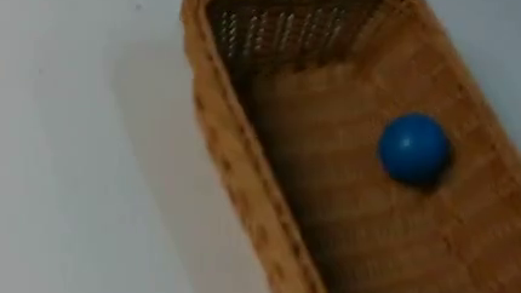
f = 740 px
will need to grip the ball, how wide is it
Measure in centimetres. Tell me briefly. -> 4.6 centimetres or so.
Please give distance of the ball at (x=413, y=148) from the basket at (x=292, y=275). Measure in centimetres. Tell me briefly. -> ~14.8 centimetres
